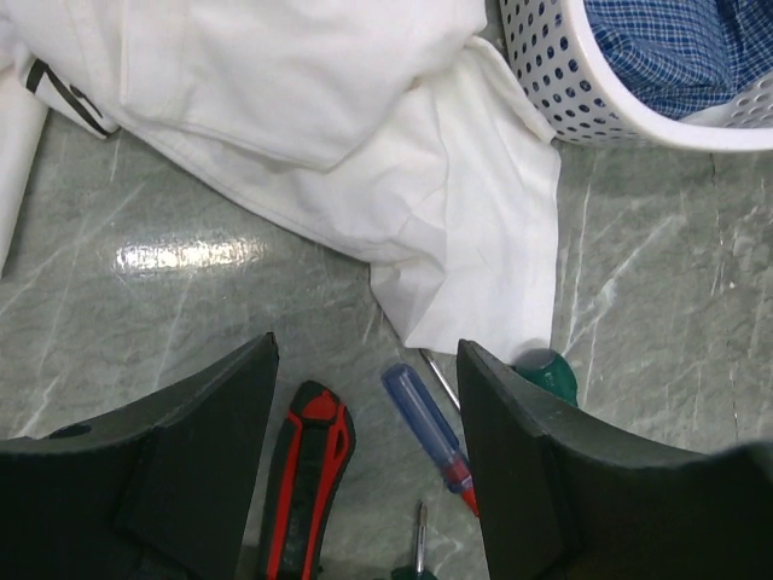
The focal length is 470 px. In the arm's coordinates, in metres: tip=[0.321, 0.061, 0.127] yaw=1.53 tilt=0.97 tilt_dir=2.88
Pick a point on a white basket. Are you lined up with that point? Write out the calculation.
White basket: at (559, 65)
Spot straight below the gripper: (310, 335)
Gap right in the image ~ 0.118 m
Gap up in the image ~ 0.143 m
Image right, in the arm's axes = (cos(yaw), sin(yaw)) = (cos(1.53), sin(1.53)) = (0.041, 0.999)
Image up, in the arm's axes = (-sin(yaw), cos(yaw)) = (-0.999, 0.041)
Move = gap right * image right + gap up * image up = 0.118 * (0.041, 0.999) + 0.143 * (-0.999, 0.041) = (-0.138, 0.124) m
New position = tip + move = (0.321, 0.061) + (-0.138, 0.124) = (0.183, 0.185) m
Distance to move = sqrt((-0.138)**2 + 0.124**2) = 0.186 m
Lined up (within 0.02 m)? 0.186 >= 0.02, so no
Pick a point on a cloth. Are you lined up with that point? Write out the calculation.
Cloth: at (683, 54)
Spot straight below the gripper: (310, 335)
Gap right in the image ~ 0.200 m
Gap up in the image ~ 0.161 m
Image right, in the arm's axes = (cos(yaw), sin(yaw)) = (cos(1.53), sin(1.53)) = (0.041, 0.999)
Image up, in the arm's axes = (-sin(yaw), cos(yaw)) = (-0.999, 0.041)
Move = gap right * image right + gap up * image up = 0.200 * (0.041, 0.999) + 0.161 * (-0.999, 0.041) = (-0.153, 0.206) m
New position = tip + move = (0.321, 0.061) + (-0.153, 0.206) = (0.168, 0.267) m
Distance to move = sqrt((-0.153)**2 + 0.206**2) = 0.257 m
Lined up (within 0.02 m)? 0.257 >= 0.02, so no
